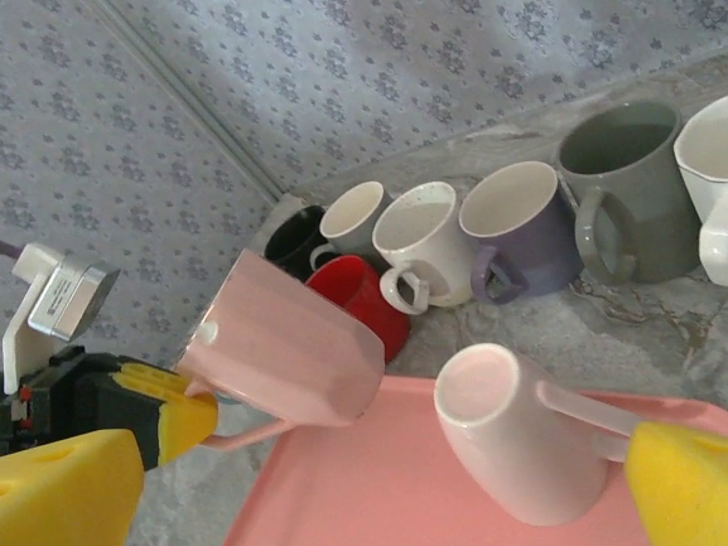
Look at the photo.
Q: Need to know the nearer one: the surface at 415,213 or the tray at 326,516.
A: tray at 326,516
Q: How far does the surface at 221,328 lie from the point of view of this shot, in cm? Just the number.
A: 26.4
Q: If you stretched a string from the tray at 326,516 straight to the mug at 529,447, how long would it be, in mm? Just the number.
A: 210
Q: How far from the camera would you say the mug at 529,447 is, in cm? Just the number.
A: 26.5
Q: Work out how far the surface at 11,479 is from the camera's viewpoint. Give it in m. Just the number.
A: 0.073
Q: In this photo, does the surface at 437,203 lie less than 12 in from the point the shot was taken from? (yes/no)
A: No
